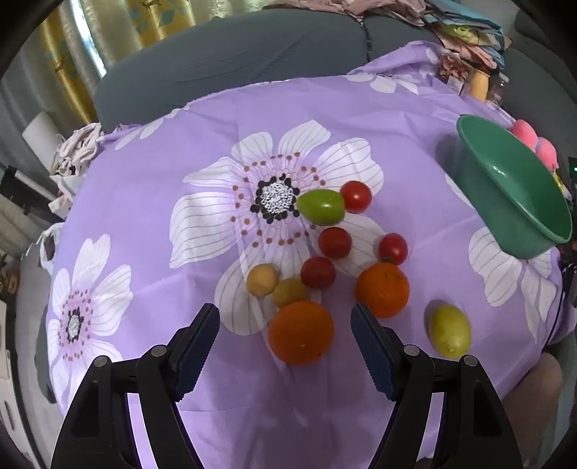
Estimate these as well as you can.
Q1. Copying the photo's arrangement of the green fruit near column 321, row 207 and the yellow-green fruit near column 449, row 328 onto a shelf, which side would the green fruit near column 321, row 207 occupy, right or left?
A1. Left.

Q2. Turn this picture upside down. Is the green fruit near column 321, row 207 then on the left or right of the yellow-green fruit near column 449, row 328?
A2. Right.

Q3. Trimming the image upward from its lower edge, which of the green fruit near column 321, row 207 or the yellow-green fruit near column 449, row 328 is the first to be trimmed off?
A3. The yellow-green fruit.

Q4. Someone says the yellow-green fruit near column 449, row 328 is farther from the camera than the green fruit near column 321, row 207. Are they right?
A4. No.

